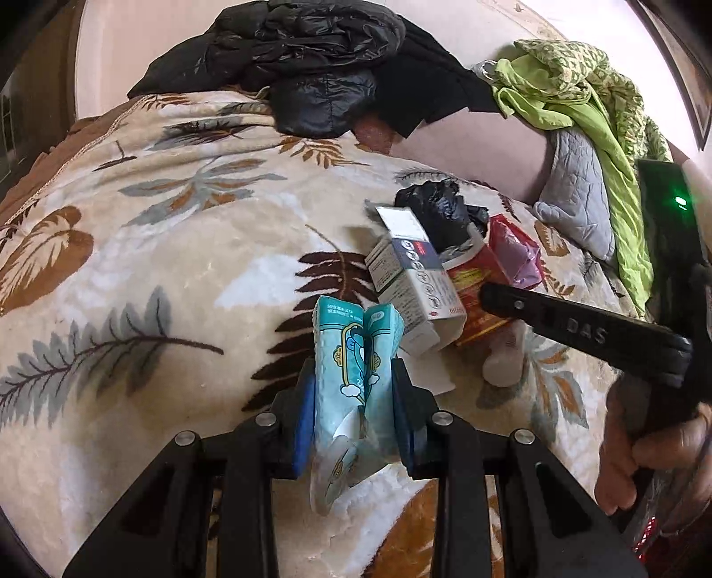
Operator: Give me the depth of point column 204, row 439. Measure in meters.
Robot: 0.070 meters
Operator: how far apart the red carton at pixel column 472, row 280 and the leaf-patterned blanket at pixel column 134, row 267
Measure in meters.
Robot: 0.238 meters
Operator: Can you estimate how far the teal tissue pack at pixel column 352, row 356 is from point column 252, row 212, in meters?
Robot: 0.137 meters
Operator: From where this photo was taken, how far away is the red carton at pixel column 472, row 280, in meters?
Robot: 0.188 meters
Operator: Give an estimate of the distance between point column 173, row 342 and the grey quilted cloth at pixel column 574, row 196. Measure in meters.
Robot: 0.702 meters
